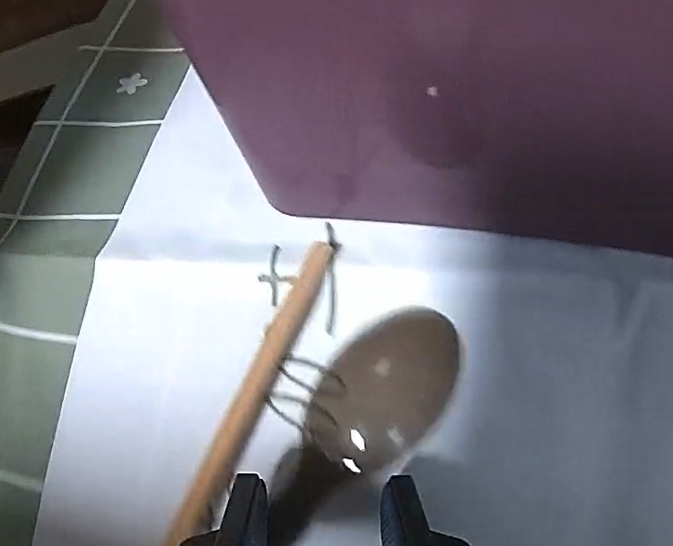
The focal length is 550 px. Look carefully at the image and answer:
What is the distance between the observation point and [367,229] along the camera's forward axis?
0.534 ft

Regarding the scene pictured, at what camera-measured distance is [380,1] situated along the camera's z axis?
0.319 feet

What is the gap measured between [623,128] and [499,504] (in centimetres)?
9.0

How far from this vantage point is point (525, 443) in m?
0.12

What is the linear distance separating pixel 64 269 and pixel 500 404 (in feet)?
0.48

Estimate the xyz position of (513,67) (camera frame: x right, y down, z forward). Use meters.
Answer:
(0.036, -0.042, 0.103)

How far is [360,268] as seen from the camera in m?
0.16

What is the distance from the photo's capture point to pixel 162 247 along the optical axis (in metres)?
0.17

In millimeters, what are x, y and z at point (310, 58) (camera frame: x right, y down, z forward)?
(-5, -47, 114)

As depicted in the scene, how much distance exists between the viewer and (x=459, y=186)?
5.51 inches

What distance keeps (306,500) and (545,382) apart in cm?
6.7

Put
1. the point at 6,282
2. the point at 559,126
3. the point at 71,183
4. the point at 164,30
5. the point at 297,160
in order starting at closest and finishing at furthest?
1. the point at 559,126
2. the point at 297,160
3. the point at 6,282
4. the point at 71,183
5. the point at 164,30

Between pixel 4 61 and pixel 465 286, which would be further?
pixel 4 61

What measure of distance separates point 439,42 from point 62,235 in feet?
0.48

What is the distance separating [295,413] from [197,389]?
0.03 meters

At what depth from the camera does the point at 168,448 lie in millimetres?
140

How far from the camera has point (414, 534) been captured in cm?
9.2

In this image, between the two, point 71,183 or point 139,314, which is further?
point 71,183

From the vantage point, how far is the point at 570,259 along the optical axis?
145 millimetres

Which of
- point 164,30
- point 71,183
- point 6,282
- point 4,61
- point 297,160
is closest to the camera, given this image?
point 297,160

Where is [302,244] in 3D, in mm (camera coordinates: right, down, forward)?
(-10, -9, 164)

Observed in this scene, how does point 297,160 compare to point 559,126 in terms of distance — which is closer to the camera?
point 559,126
